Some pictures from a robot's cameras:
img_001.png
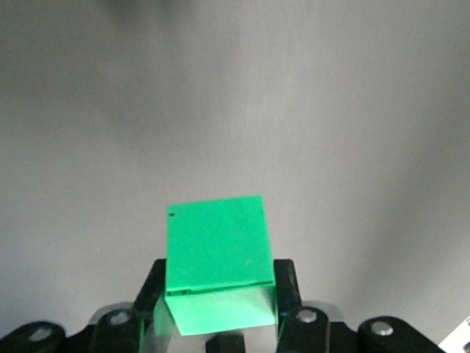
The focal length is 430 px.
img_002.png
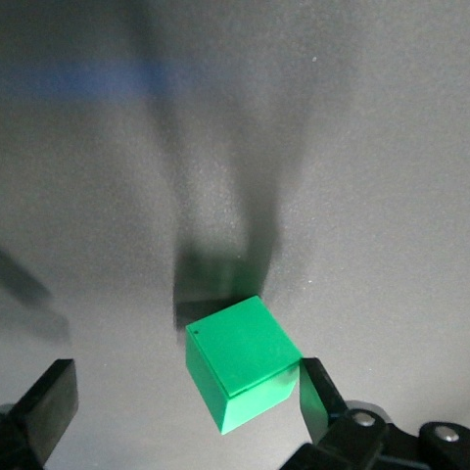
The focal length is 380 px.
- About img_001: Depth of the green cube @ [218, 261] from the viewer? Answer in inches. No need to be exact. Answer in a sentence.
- The z-distance from the camera to the green cube @ [218, 261] is 5 inches.
